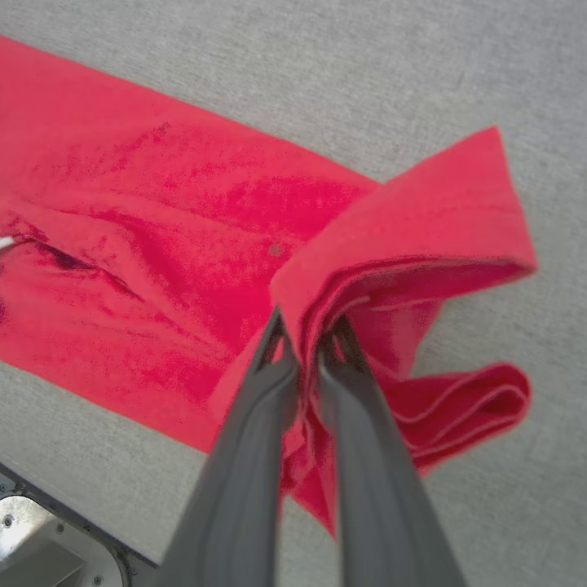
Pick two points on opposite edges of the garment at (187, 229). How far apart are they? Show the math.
True span ~ 14.9 cm
Opposite edges: (143, 423), (214, 115)
Span in pixels = sqrt((214 - 143)**2 + (423 - 115)**2) = 316 px
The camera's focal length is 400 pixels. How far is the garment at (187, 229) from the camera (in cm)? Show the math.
Depth = focal length * true span / span in pixels = 400 * 14.9 / 316 = 18.9 cm
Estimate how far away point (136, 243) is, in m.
0.178
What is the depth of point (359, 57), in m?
0.186
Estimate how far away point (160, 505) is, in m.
0.188
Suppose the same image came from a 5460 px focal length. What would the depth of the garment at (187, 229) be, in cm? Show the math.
Depth = focal length * true span / span in pixels = 5460 * 14.9 / 316 = 257.4 cm
